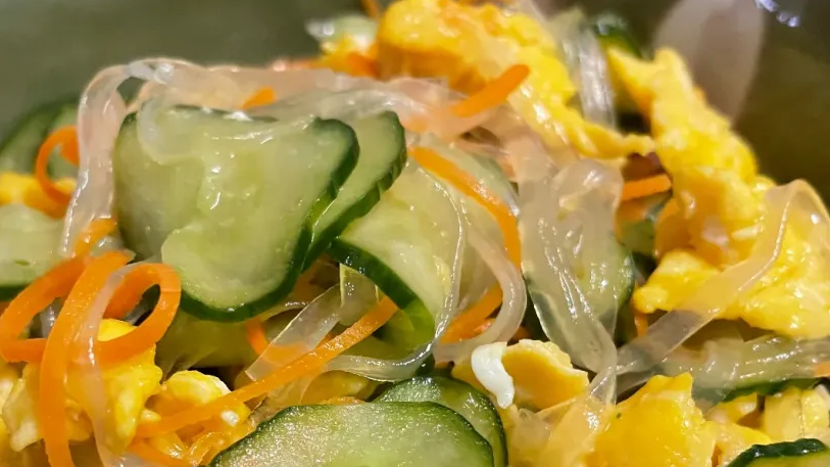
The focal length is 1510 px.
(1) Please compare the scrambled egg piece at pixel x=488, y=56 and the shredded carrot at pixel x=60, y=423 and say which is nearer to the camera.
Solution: The shredded carrot
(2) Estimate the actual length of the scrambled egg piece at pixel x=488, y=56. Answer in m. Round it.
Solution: Around 0.05 m
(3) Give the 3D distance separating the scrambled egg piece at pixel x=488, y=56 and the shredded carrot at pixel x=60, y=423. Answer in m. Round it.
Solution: Around 0.09 m
